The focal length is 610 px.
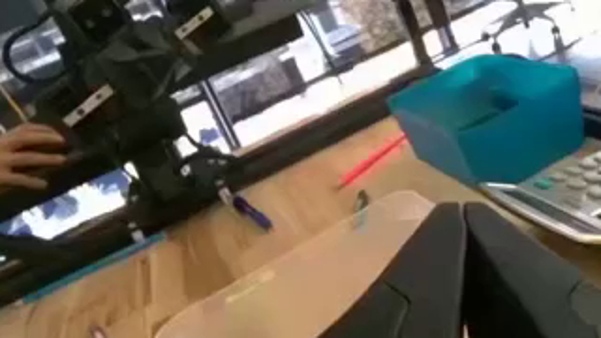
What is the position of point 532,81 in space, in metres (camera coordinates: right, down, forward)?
(0.226, -0.085, 0.563)

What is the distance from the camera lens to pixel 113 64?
579 mm

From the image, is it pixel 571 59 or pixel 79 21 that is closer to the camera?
pixel 79 21

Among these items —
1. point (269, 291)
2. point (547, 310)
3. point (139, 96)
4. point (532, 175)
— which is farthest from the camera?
point (139, 96)

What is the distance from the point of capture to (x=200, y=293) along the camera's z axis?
57.1cm

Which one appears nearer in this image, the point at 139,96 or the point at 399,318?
the point at 399,318

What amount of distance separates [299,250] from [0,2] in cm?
334.0

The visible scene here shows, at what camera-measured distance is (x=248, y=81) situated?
3.696 metres

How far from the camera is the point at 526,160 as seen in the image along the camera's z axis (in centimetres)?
49.6

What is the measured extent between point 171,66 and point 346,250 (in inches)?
10.31

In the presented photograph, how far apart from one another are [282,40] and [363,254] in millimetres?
779

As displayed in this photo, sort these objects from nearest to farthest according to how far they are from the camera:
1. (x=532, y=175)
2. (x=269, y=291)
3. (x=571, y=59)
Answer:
(x=269, y=291) < (x=532, y=175) < (x=571, y=59)

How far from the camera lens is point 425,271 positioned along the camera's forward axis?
0.076 m

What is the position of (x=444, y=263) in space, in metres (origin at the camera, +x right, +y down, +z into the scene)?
(0.019, 0.012, 0.077)

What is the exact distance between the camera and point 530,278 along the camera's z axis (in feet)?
0.235

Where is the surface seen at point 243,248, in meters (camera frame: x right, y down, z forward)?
(-0.052, 0.076, 0.617)

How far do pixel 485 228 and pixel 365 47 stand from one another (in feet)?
12.020

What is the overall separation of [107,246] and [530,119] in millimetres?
507

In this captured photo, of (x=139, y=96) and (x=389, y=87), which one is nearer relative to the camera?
(x=139, y=96)

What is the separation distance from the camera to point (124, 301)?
0.623 meters

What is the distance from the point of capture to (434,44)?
135.47 inches

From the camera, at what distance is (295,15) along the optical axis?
113.3cm

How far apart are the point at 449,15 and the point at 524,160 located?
311.9cm
